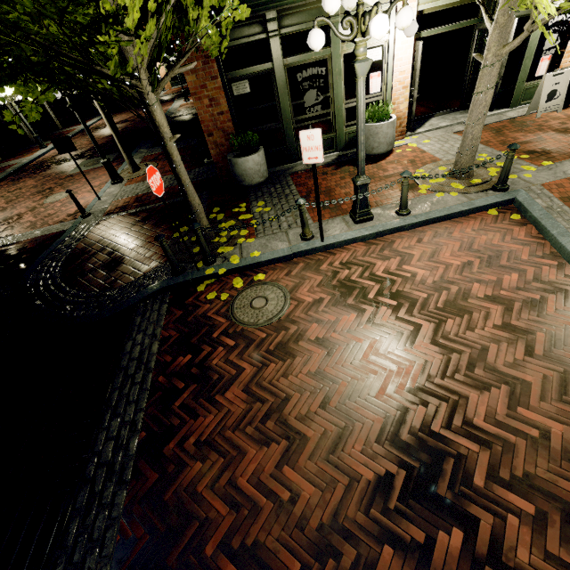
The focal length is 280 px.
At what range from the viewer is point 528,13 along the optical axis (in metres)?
7.56

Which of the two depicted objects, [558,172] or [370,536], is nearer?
[370,536]

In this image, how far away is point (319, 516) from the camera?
8.51ft

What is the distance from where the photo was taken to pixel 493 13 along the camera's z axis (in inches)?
315

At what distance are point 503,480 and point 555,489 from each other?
0.38 m

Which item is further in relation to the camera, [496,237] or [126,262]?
[126,262]

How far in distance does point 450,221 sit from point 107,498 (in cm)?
664

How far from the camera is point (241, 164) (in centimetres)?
759

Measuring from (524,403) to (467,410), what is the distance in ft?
1.87

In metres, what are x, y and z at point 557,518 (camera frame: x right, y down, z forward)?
(2.21, 1.89, 2.31)

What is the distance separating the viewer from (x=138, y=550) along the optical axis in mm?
2645

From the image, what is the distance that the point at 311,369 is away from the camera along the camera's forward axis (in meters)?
3.70

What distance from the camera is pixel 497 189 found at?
5645mm

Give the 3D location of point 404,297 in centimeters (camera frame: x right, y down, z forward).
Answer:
(181, 18, 432)

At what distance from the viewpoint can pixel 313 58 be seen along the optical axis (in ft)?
23.9

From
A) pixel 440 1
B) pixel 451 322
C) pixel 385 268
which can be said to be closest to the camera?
pixel 451 322

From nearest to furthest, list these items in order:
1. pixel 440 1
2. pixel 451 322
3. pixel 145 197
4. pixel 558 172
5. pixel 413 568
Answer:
pixel 413 568, pixel 451 322, pixel 558 172, pixel 440 1, pixel 145 197

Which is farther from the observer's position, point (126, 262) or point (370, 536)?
point (126, 262)

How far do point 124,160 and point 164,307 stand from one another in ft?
40.0

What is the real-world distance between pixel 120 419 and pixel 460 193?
23.4 ft

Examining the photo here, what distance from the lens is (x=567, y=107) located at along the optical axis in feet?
27.5

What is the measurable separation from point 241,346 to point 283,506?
79.3 inches

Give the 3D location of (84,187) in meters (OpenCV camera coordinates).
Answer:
(-8.26, -4.01, 11.72)
